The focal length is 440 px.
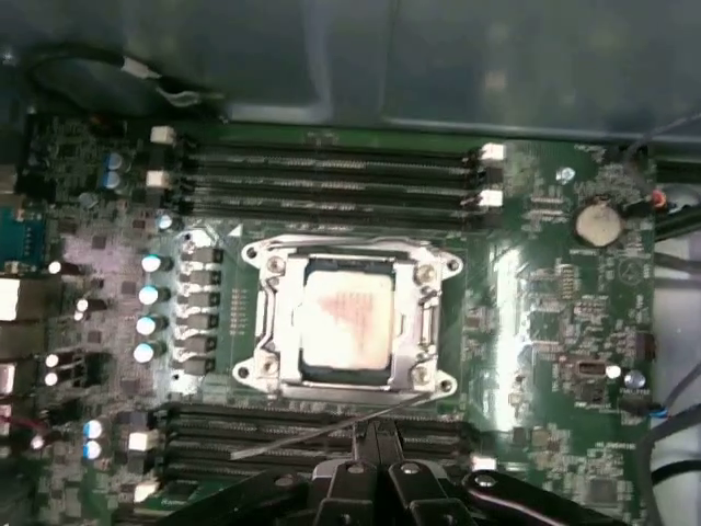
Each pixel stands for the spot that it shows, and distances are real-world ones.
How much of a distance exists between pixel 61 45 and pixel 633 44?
0.19 m

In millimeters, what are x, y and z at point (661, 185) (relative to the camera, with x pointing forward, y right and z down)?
(224, 163, -43)

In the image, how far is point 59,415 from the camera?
0.19 m

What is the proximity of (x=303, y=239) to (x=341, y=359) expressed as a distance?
0.06 m

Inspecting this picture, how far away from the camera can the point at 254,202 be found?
0.677 ft

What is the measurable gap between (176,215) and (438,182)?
0.408 ft

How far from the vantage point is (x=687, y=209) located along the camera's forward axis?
214 millimetres

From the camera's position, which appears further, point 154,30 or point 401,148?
point 401,148

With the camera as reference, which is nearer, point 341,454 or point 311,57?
point 311,57

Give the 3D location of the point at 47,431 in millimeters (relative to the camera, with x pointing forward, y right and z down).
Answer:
(196, -137, 75)

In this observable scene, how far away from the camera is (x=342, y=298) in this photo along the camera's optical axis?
0.20 metres

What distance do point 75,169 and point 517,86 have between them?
8.00 inches

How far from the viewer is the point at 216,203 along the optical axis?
0.675ft

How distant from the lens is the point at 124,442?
20.0 centimetres

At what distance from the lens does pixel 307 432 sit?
0.20 metres

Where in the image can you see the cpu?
(347, 318)

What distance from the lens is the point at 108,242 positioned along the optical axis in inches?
8.14

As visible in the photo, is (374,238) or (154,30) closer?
(154,30)
